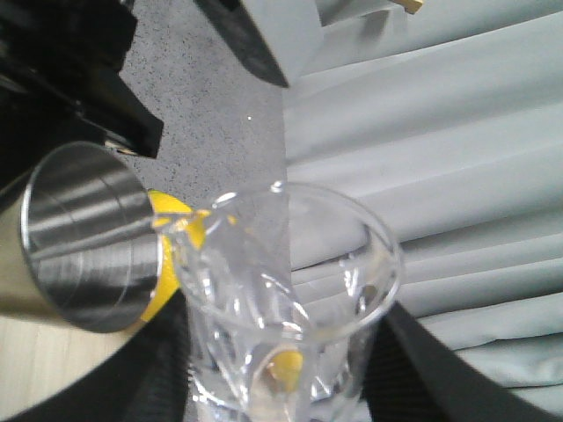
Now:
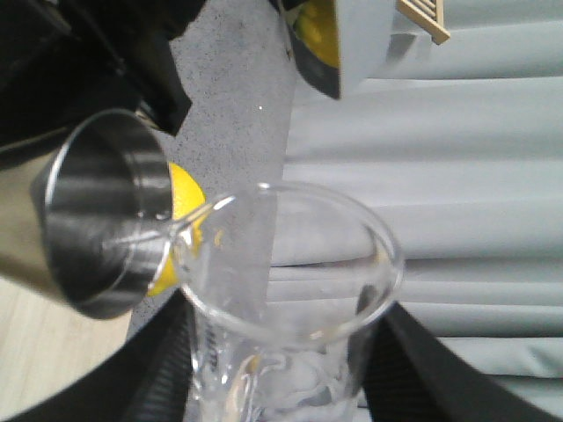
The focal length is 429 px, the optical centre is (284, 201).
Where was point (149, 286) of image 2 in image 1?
moved
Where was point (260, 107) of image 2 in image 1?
[250, 117]
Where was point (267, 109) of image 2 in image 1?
[257, 118]
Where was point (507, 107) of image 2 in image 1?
[496, 60]
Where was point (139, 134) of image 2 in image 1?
moved
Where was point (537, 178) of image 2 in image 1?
[543, 123]
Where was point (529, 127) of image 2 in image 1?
[523, 74]
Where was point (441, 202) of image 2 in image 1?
[450, 170]
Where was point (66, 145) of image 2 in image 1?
moved
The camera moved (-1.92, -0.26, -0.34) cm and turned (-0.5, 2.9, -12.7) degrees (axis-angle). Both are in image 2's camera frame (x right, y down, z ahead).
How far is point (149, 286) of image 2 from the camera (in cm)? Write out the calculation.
Match in image 1: it moved, so can't triangulate
Depth: about 11.8 cm
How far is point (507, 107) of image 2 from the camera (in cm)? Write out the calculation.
Match in image 1: (496, 60)
Lens distortion: small
With the camera's turn undone = (496, 60) rotated by (0.5, -2.9, 12.7) degrees = (496, 106)
Disparity in x = 496 - 507 = -11 px
Pixels from centre = 496 - 284 = 212 px
Depth = (focal length * move right - pixels from centre * move ahead) / disparity = (429 * (-1.92) - 212 * (-0.34)) / (-11) = (-823.68 - (-72.08)) / (-11) = -751.6 / (-11) = 68.3 cm
